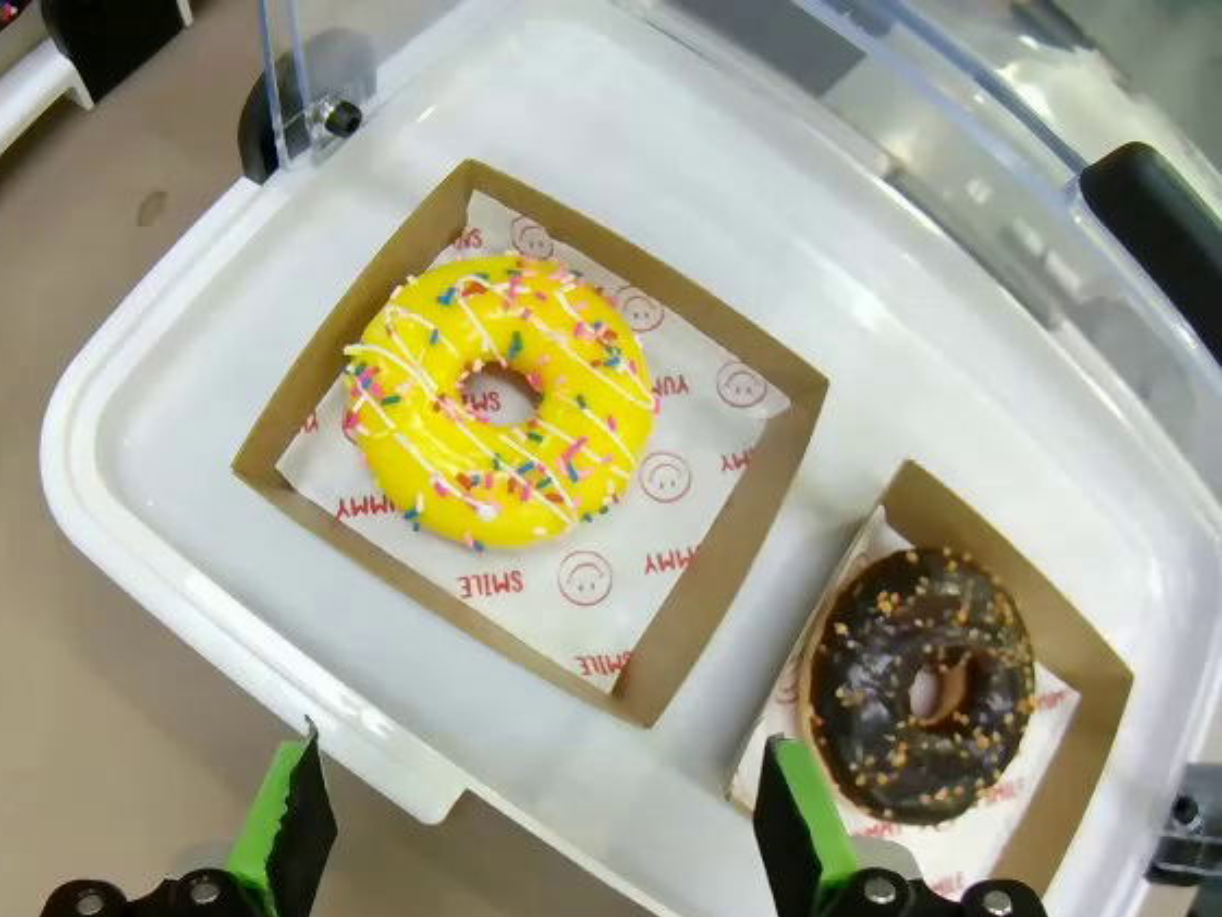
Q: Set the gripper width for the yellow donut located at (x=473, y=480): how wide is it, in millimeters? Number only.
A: 87
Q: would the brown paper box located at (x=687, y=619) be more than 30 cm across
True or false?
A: False
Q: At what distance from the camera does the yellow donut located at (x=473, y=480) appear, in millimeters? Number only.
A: 218
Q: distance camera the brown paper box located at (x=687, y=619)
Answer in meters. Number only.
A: 0.236
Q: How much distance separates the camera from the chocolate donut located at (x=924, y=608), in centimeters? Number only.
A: 22.8
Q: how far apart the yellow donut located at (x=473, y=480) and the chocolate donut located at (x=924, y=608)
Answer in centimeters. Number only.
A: 14.6
